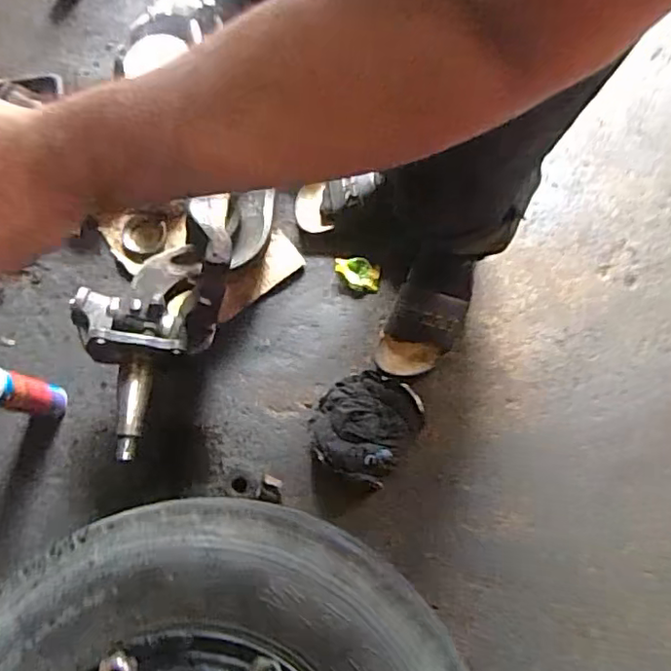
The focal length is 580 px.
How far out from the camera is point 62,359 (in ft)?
3.22

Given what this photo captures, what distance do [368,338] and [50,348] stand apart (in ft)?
1.74

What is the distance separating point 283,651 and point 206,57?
62.1cm

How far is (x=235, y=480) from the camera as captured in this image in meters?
0.89

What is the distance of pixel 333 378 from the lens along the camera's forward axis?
3.082ft

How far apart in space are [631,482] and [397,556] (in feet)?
1.25

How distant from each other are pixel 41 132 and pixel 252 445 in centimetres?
68.9

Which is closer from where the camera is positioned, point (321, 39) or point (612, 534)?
point (321, 39)

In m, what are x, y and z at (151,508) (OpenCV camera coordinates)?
(-0.238, 0.227, 0.743)

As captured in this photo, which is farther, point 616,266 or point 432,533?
point 616,266

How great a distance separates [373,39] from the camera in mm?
271

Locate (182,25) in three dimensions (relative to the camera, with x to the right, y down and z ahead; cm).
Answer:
(-26.7, -53.6, 111.4)

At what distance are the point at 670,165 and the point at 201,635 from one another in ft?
3.49

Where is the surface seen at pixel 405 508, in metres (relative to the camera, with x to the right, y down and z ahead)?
(0.108, 0.266, 0.861)

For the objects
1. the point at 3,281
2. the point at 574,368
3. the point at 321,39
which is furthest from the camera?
the point at 3,281

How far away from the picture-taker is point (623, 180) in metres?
1.04

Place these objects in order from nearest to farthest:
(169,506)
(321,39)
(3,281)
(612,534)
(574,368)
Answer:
(321,39)
(169,506)
(612,534)
(574,368)
(3,281)

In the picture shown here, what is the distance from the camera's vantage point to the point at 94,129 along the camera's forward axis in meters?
0.28

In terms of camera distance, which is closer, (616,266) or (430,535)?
(430,535)

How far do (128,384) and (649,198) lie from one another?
91.3cm

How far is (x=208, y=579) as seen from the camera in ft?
2.22

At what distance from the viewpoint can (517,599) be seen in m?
0.82

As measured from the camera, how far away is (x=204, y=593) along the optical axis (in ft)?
2.20
